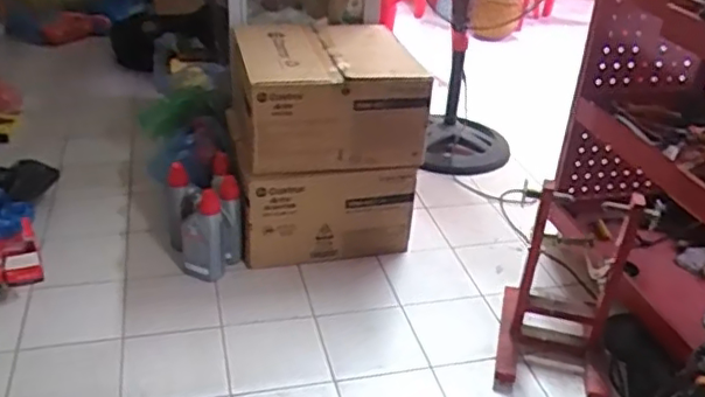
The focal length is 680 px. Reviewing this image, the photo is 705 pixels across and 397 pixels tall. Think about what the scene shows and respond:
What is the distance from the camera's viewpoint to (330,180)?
5.386 ft

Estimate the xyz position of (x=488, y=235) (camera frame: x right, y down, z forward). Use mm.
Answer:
(375, 101, 1887)

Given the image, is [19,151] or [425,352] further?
[19,151]

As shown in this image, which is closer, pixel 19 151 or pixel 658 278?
pixel 658 278

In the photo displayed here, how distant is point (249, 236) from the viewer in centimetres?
165.6

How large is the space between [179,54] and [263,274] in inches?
38.96

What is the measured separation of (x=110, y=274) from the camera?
5.495 feet

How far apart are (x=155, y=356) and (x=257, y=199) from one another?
0.422 meters

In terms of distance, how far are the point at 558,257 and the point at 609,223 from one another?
0.172 metres

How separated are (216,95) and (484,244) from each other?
923 mm

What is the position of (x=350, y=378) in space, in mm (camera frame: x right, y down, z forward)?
(-4, 366, 1391)

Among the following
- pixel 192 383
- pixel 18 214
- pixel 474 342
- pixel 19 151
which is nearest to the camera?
pixel 192 383

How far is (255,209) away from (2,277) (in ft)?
1.948

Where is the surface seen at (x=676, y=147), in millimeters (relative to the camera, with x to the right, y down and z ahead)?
(742, -116, 1570)

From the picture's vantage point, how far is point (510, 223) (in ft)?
6.564

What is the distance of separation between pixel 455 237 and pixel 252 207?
571 mm

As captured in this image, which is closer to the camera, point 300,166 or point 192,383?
point 192,383

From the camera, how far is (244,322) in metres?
1.520

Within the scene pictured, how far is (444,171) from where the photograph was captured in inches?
90.66

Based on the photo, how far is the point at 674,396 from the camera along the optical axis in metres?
1.107

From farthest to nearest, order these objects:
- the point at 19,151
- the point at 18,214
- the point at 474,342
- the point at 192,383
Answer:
1. the point at 19,151
2. the point at 18,214
3. the point at 474,342
4. the point at 192,383

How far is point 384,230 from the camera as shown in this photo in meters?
1.743

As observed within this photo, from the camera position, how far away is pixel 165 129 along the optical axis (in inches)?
76.17
